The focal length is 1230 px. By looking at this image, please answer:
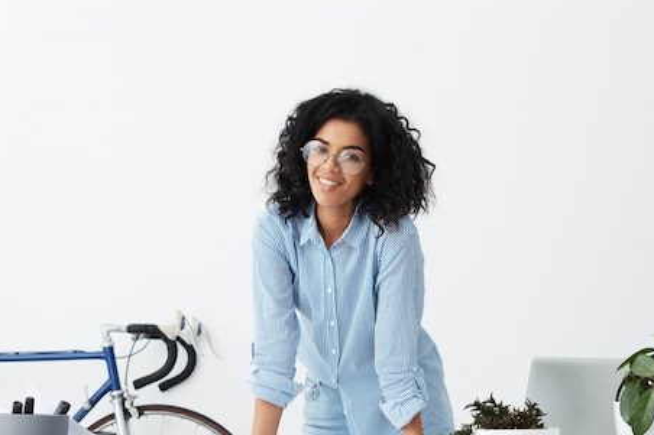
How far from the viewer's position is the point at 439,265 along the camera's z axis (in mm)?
3752

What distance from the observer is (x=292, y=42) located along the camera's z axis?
3.84 metres

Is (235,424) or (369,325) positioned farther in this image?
(235,424)

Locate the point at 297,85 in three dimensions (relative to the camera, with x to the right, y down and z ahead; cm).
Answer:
(-9, -41, 383)

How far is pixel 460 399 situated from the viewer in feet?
12.3

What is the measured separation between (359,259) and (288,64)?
1.86 metres

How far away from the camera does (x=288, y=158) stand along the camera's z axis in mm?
2036

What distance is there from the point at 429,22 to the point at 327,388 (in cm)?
188

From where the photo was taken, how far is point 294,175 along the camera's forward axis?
2.04 meters

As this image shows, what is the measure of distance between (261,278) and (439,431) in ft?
1.47

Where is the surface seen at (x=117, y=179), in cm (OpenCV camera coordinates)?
(-65, -12, 386)

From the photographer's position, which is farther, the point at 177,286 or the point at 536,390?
the point at 177,286

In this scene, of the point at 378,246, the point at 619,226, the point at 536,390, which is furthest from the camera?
the point at 619,226

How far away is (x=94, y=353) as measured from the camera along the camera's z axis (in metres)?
3.65

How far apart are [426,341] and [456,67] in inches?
66.7

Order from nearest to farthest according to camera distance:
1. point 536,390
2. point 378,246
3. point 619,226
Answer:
point 536,390 → point 378,246 → point 619,226

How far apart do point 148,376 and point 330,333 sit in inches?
68.5

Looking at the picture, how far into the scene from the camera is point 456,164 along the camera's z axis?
3.78m

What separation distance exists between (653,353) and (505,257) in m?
2.21

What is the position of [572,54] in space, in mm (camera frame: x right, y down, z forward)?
(757, -505, 3790)

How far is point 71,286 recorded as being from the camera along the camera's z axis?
3846 millimetres

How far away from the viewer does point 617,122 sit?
12.4 feet

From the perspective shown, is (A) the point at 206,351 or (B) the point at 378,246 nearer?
(B) the point at 378,246
